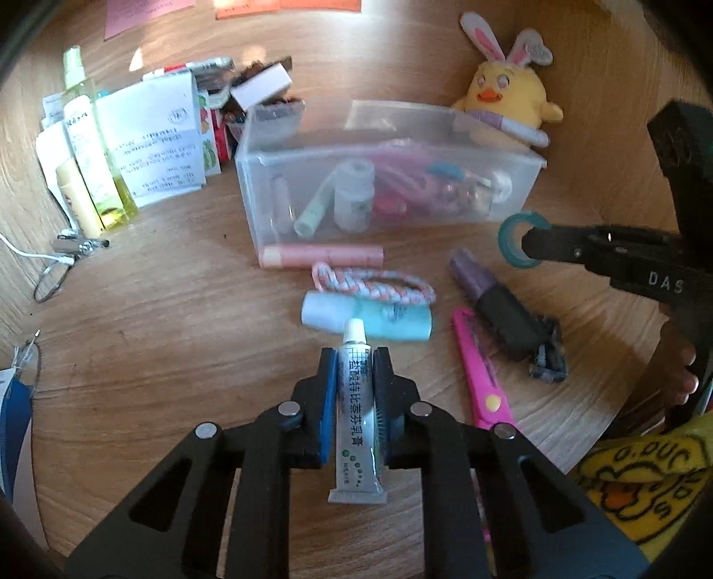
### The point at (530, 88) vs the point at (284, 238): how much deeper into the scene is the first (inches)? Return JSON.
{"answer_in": 3.5}

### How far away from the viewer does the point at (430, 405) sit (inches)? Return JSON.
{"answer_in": 3.0}

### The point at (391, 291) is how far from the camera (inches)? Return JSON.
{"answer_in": 5.8}

